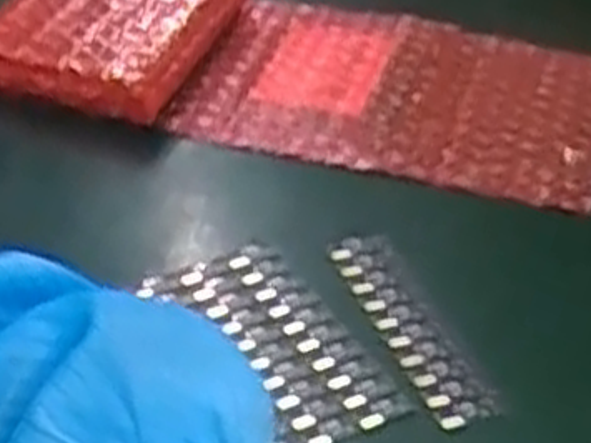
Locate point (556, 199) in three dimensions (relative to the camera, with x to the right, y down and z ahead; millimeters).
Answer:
(106, -9, 533)

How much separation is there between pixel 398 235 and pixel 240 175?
7.4 cm

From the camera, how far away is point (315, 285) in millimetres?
478

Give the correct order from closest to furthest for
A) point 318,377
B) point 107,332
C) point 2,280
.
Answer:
point 107,332 → point 2,280 → point 318,377

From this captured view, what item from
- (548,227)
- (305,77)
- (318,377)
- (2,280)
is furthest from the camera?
(305,77)

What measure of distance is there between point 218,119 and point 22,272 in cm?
22.6

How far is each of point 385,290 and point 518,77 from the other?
6.58 inches

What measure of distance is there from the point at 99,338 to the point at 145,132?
0.256 meters

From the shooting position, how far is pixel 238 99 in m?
0.579

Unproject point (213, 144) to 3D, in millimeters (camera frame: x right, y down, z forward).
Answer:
(-34, -32, 548)

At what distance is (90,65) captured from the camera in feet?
1.850

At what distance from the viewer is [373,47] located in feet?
1.964

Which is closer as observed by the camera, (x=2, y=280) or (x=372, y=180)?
(x=2, y=280)

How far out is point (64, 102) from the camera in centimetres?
55.7

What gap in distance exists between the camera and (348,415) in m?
0.429

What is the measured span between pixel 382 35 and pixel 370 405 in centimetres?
23.4

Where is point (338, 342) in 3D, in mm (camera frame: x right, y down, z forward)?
(15, 42, 455)

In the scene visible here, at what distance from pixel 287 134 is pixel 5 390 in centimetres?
25.6

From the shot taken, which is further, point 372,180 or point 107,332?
point 372,180

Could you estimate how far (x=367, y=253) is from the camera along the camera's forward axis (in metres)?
0.494

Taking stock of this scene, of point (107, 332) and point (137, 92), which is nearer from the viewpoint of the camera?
point (107, 332)

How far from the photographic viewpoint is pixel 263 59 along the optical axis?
60.1 centimetres

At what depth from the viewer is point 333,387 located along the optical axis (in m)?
0.437
